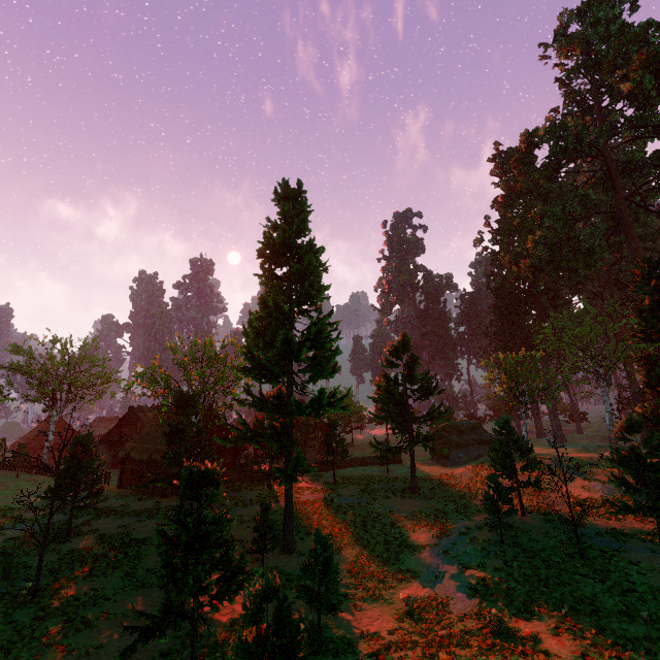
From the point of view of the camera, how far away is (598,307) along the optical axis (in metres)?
60.8

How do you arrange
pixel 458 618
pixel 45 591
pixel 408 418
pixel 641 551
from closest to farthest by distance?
pixel 458 618 < pixel 45 591 < pixel 641 551 < pixel 408 418

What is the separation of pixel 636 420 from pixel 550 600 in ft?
32.8

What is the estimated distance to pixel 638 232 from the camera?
40875 mm

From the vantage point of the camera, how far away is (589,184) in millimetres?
43281

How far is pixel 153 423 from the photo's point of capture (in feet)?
116

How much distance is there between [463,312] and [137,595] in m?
68.2

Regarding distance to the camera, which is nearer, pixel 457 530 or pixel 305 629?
pixel 305 629

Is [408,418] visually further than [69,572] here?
Yes

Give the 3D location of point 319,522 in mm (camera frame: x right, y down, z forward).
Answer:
(-788, 13997, 24016)

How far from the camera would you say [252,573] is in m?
10.6

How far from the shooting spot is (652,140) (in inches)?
1551

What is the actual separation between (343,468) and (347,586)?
2408cm

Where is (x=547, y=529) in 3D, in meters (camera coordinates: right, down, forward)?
(12.28, 11.29, 18.67)

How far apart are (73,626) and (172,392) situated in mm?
14312

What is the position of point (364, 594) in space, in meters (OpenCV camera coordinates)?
(1.64, 12.57, 15.68)

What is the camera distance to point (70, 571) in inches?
631

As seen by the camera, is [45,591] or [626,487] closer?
[45,591]

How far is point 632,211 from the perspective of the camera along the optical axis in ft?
145

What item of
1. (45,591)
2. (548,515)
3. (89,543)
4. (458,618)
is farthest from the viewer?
(548,515)

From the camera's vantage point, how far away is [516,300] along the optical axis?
51375mm

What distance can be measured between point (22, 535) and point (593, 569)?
102ft

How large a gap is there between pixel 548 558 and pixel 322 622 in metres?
11.2
